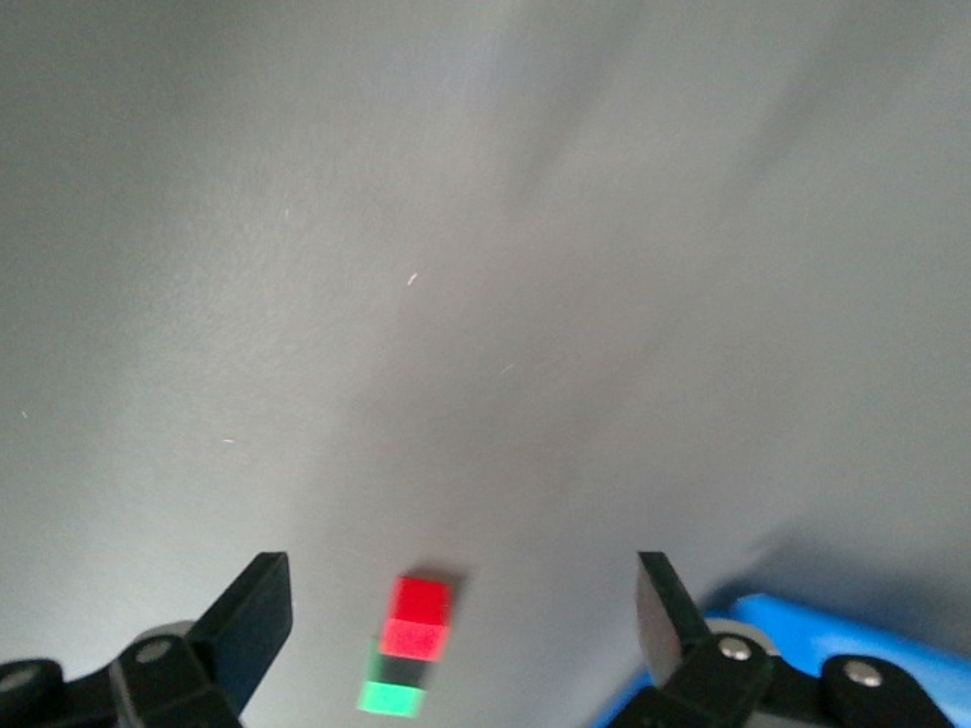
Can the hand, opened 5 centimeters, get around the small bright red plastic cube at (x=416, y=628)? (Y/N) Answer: Y
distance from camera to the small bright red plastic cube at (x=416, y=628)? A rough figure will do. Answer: 37 centimeters
